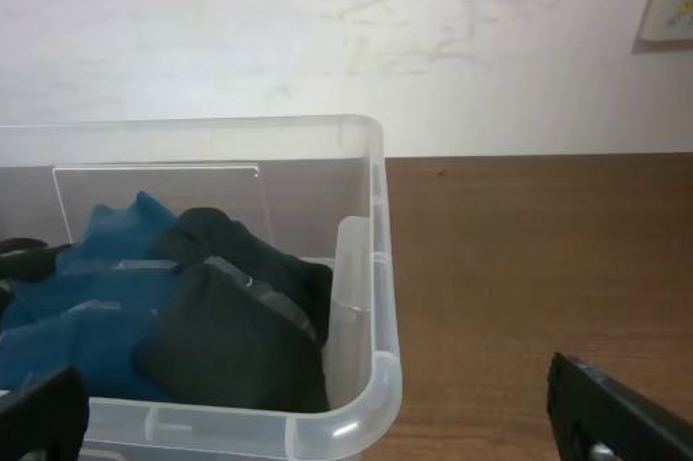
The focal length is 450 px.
Measured against the claw, the dark garment at (226, 354) lies left.
The remaining forward travel before the fingers are even with the dark garment at (226, 354) is 4.3 in.
